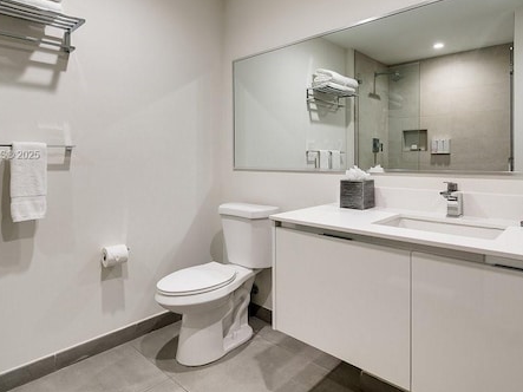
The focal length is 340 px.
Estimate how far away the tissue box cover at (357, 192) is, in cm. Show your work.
Edges: (339, 194), (375, 194)
Physical size ≈ 17.8 cm
Size in pixels = 375 - 339 = 36 px
Distance from the camera = focal length · physical size / size in pixels = 340 · 17.8 / 36 = 168.1 cm
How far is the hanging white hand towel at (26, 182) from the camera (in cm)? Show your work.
Edges: (28, 142), (28, 221)
Physical size ≈ 38.0 cm
Size in pixels = 221 - 142 = 79 px
Distance from the camera = focal length · physical size / size in pixels = 340 · 38.0 / 79 = 163.5 cm
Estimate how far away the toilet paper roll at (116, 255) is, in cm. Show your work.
Edges: (101, 255), (129, 255)
Physical size ≈ 15.8 cm
Size in pixels = 129 - 101 = 28 px
Distance from the camera = focal length · physical size / size in pixels = 340 · 15.8 / 28 = 191.9 cm
